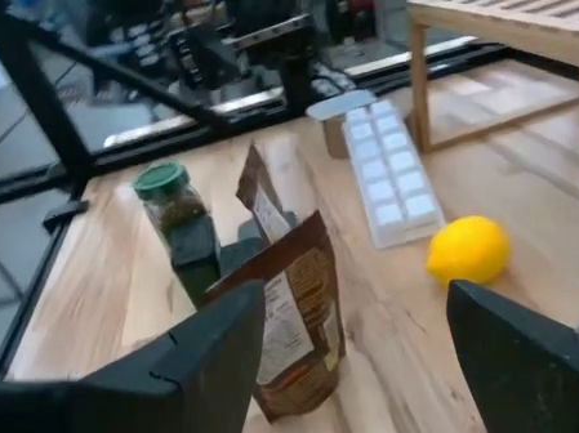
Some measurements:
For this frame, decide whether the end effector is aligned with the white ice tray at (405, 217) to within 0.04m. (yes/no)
No.
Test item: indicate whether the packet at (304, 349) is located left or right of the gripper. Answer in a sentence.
The lateral correction needed for the packet at (304, 349) is to the left.
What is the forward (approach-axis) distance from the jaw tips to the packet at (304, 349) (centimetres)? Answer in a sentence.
Ignoring sideways offset, the packet at (304, 349) is ahead of the fingertips along the tool axis by 10.9cm.
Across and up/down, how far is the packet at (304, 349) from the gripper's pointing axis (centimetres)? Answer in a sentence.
The alignment correction needed for the packet at (304, 349) in the end effector's frame is 2.1cm left and 9.6cm down.
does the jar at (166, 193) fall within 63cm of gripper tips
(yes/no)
Yes.
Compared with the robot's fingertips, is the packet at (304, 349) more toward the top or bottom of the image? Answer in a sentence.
The packet at (304, 349) is nearer the bottom of the image than the robot's fingertips.
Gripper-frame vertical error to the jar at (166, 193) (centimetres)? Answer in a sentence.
In the gripper's frame, the vertical correction needed to align with the jar at (166, 193) is 3.5cm down.
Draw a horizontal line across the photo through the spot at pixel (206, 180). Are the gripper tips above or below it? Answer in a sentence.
In the photo, the gripper tips are below the spot at pixel (206, 180).
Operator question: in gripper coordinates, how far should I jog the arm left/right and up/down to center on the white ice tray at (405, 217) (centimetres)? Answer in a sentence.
Aligning the claw with the white ice tray at (405, 217) in the tool frame takes 6.3cm right and 6.4cm down.
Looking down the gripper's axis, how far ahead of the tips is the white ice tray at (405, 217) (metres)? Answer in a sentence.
Counting only the direction the gripper points, the white ice tray at (405, 217) is ahead of the jaw tips by 0.257m.
